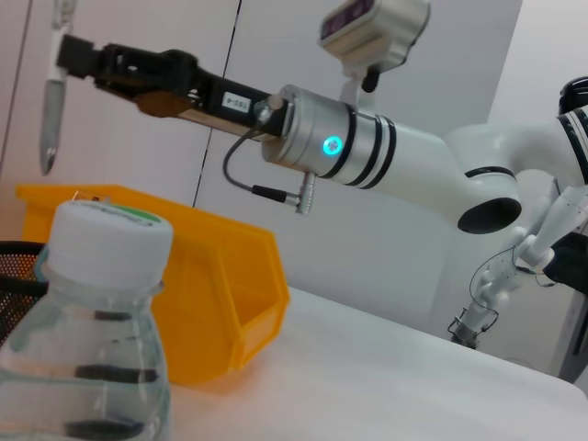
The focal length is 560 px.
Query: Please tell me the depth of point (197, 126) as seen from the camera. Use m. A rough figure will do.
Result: 0.86 metres.
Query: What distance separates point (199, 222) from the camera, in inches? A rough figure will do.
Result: 22 inches.
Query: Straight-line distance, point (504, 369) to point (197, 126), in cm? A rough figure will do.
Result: 55 centimetres.
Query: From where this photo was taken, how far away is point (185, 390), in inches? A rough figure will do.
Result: 18 inches.
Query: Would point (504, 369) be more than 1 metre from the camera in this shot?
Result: Nope.
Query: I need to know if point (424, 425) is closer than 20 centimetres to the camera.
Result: Nope.
